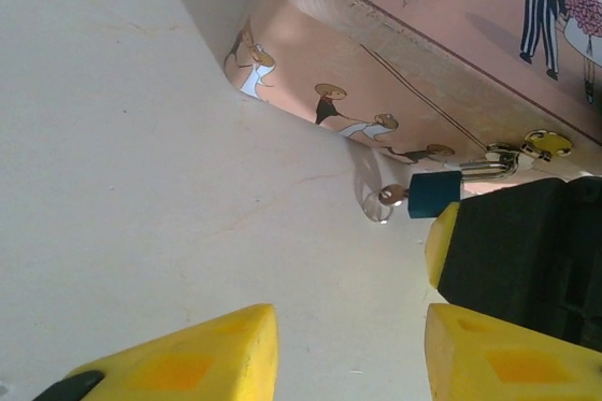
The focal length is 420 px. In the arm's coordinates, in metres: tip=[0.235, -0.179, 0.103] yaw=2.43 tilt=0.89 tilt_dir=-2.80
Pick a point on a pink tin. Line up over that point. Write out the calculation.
Pink tin: pixel (430, 8)
Going straight down, the gripper lands at: (232, 313)
Offset right in the image ≈ 0.033 m
Offset up in the image ≈ 0.097 m
Image right, in the arm's axes = (cos(yaw), sin(yaw)) = (cos(2.43), sin(2.43)) = (-0.757, 0.653)
Image up, in the arm's axes = (-sin(yaw), cos(yaw)) = (-0.653, -0.757)
Move = offset right × image right + offset up × image up = 0.033 × (-0.757, 0.653) + 0.097 × (-0.653, -0.757) = (-0.088, -0.052) m
Target = tip + move = (0.235, -0.179) + (-0.088, -0.052) = (0.147, -0.231) m
Length of the move = √((-0.088)² + (-0.052)²) = 0.102 m
Lined up to begin with (within 0.02 m)? 0.102 ≥ 0.02, so no
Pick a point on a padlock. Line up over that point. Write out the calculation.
Padlock: pixel (434, 195)
Going straight down, the gripper lands at: (232, 313)
Offset right in the image ≈ 0.077 m
Offset up in the image ≈ 0.049 m
Image right, in the arm's axes = (cos(yaw), sin(yaw)) = (cos(2.43), sin(2.43)) = (-0.757, 0.653)
Image up, in the arm's axes = (-sin(yaw), cos(yaw)) = (-0.653, -0.757)
Move = offset right × image right + offset up × image up = 0.077 × (-0.757, 0.653) + 0.049 × (-0.653, -0.757) = (-0.090, 0.013) m
Target = tip + move = (0.235, -0.179) + (-0.090, 0.013) = (0.145, -0.166) m
Length of the move = √((-0.090)² + 0.013²) = 0.091 m
Lined up to begin with (within 0.02 m)? 0.091 ≥ 0.02, so no
